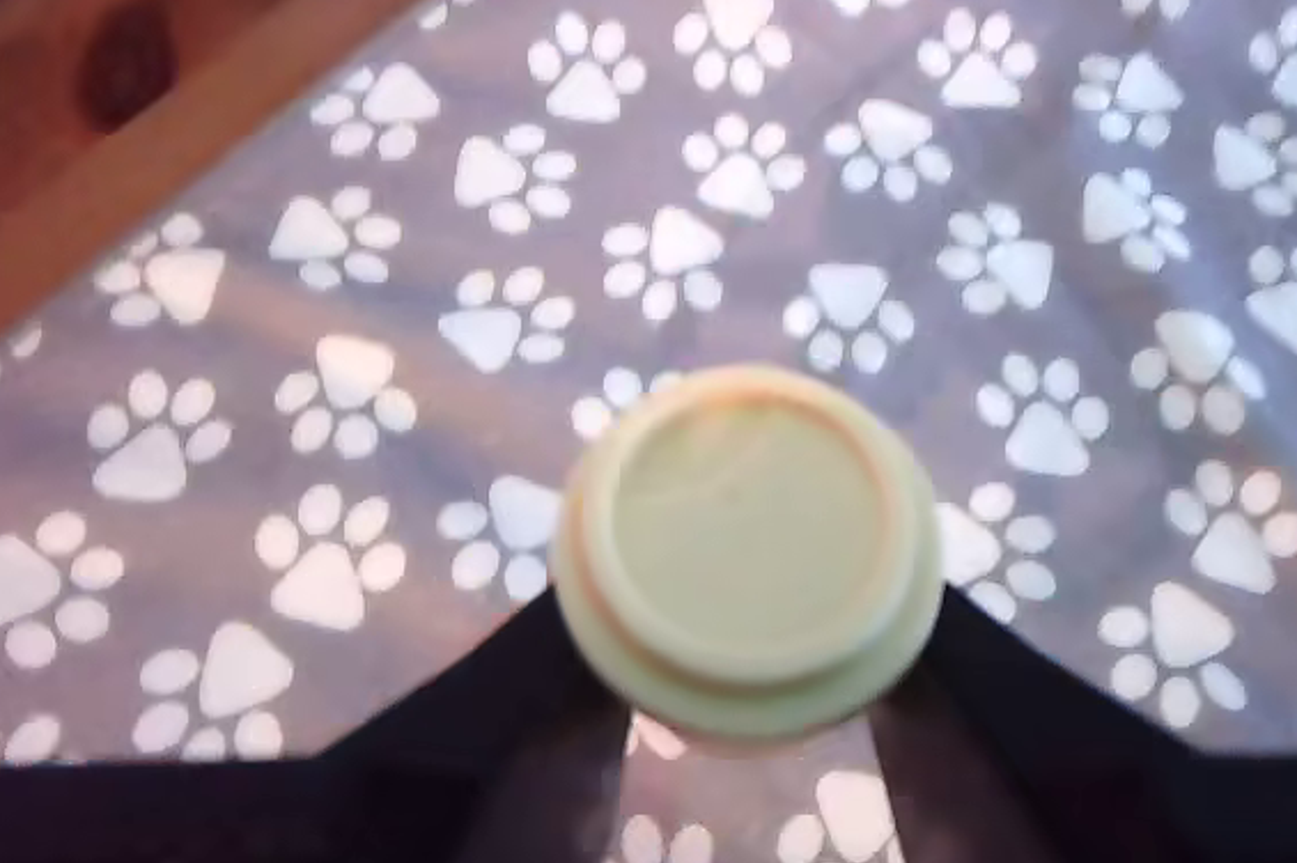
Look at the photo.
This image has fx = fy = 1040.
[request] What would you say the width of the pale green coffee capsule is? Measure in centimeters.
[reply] 3.2
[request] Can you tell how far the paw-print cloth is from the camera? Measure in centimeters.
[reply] 29.8
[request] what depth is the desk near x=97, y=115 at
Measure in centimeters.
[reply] 27.6
